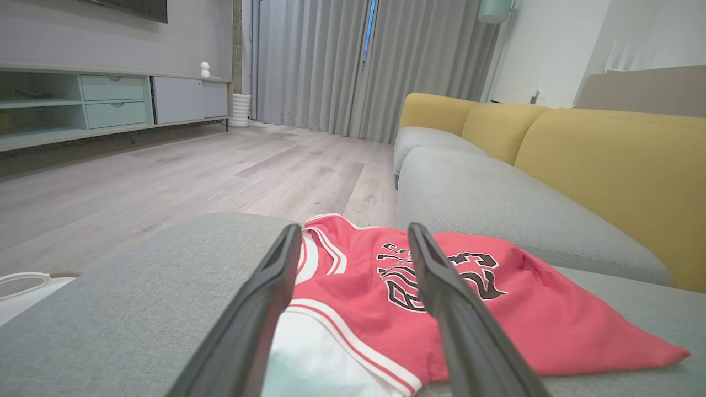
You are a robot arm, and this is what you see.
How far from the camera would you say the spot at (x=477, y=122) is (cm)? about 218.6 centimeters
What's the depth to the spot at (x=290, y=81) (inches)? about 134.8 inches
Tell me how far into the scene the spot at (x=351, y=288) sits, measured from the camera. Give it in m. about 0.264 meters
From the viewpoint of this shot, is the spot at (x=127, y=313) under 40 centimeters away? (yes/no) yes
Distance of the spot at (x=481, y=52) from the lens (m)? about 3.058 meters
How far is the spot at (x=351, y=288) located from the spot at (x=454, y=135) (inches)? about 93.0 inches
